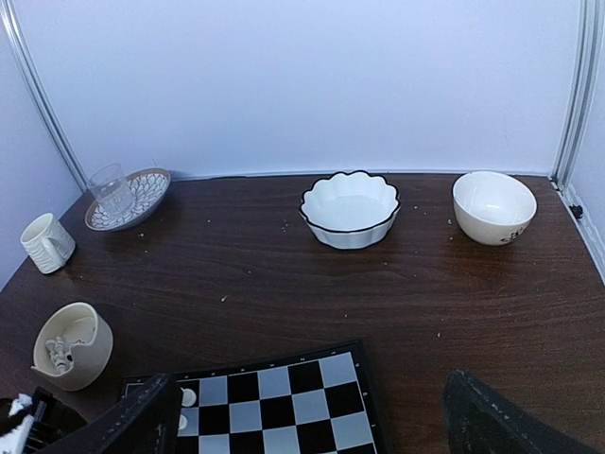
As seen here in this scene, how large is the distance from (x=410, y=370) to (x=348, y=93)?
43.2cm

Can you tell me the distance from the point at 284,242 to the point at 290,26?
349mm

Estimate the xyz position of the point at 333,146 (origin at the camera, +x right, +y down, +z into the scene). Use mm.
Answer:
(48, -144, 581)

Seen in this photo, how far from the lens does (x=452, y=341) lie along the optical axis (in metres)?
0.301

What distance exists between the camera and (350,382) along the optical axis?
0.906 feet

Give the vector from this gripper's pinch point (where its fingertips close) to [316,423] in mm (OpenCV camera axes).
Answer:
(6, 124, 158)

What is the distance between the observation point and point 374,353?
311mm

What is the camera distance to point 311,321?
356mm

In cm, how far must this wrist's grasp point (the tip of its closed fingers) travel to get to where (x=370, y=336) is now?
25.4

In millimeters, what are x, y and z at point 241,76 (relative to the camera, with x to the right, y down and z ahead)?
(-118, -265, 525)

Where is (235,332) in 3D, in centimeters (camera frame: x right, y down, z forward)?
(-8.4, 12.8, 35.9)

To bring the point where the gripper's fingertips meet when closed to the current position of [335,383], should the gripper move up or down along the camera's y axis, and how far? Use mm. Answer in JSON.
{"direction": "down", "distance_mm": 96}

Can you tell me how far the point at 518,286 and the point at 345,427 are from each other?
26.5 cm

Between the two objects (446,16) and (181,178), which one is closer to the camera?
(446,16)

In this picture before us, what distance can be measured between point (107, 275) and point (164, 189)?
214mm

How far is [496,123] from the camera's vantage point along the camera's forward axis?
47.9 cm

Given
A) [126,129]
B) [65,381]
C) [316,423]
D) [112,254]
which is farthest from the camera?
[126,129]

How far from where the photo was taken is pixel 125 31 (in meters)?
0.489

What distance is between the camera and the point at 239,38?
1.570ft

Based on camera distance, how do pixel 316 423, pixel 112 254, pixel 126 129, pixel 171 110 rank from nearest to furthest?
1. pixel 316 423
2. pixel 112 254
3. pixel 171 110
4. pixel 126 129

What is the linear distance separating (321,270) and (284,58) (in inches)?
13.89

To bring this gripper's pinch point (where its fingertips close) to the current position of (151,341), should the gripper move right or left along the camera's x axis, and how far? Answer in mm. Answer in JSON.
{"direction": "left", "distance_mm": 201}

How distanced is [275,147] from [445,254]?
0.374m

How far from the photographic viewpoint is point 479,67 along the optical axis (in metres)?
0.428

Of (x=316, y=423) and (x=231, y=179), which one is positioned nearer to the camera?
(x=316, y=423)

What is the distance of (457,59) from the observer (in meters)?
0.430

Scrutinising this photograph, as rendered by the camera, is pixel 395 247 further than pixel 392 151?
No
